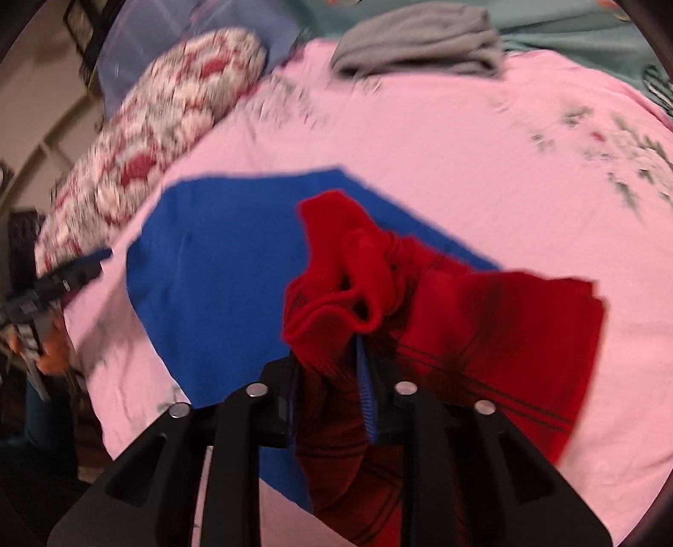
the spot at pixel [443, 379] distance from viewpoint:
0.11m
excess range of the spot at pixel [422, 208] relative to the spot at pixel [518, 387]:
0.09m
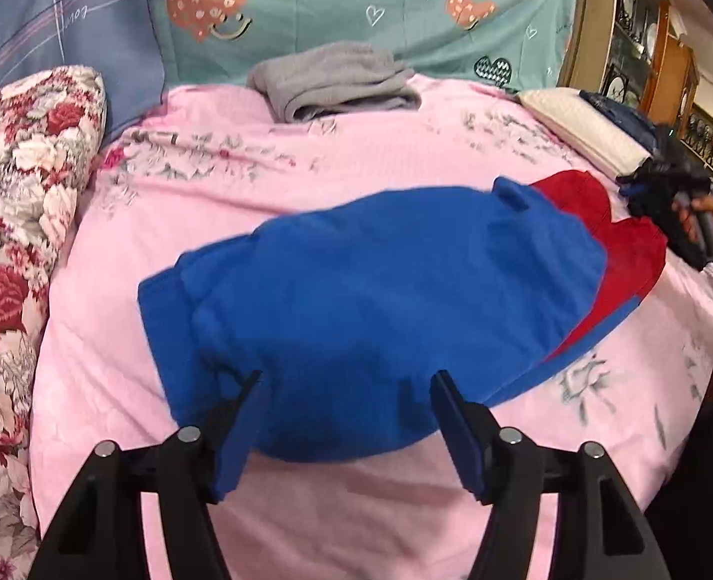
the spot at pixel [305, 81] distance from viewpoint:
0.34m
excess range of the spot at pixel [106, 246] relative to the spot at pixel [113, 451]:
0.17m
